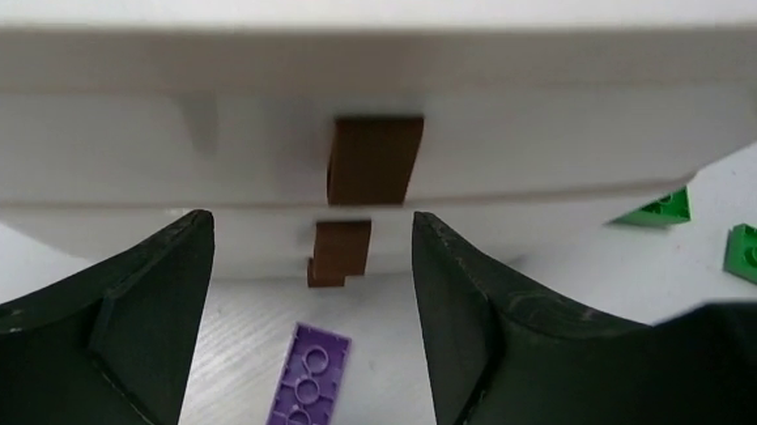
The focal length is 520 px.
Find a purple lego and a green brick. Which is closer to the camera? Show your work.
Purple lego: at (314, 369), depth ≈ 27.4 cm
Green brick: at (740, 253), depth ≈ 32.5 cm
Compare the depths: 27.4 < 32.5
Closer: purple lego
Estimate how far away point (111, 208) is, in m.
0.172
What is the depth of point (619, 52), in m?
0.097
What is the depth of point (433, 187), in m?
0.165
